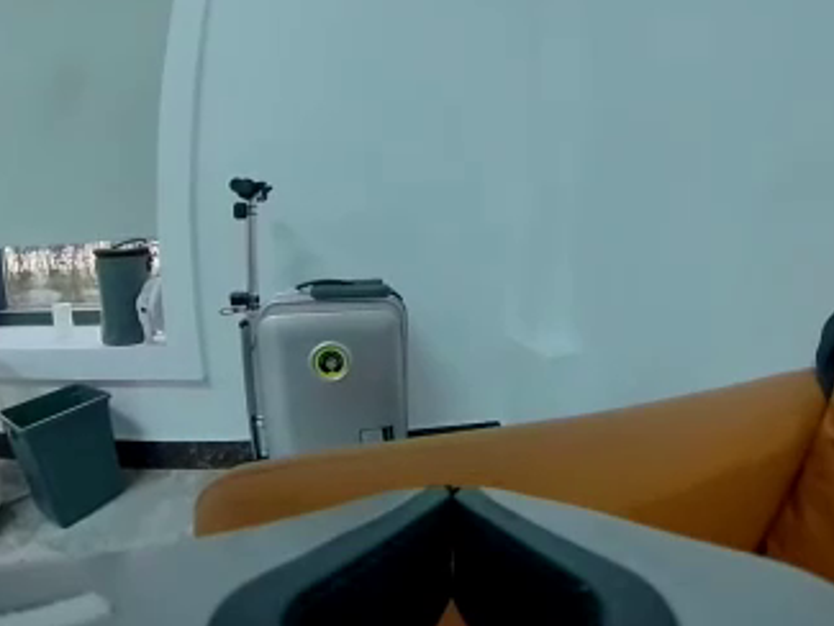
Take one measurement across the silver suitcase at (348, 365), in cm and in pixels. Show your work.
Actual span: about 31.0 cm
Edges: (253, 373), (404, 361)
Span in the image = sqrt((404 - 253)^2 + (373 - 361)^2) = 151 px
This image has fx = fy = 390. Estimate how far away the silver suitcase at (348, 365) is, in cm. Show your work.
Distance = focal length * actual span / span in the image = 390 * 31.0 / 151 = 80.1 cm
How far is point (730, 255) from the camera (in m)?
0.548
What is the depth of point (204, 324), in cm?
90.9
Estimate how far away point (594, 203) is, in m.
0.839
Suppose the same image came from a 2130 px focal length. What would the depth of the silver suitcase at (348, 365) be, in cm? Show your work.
Distance = focal length * actual span / span in the image = 2130 * 31.0 / 151 = 437.3 cm
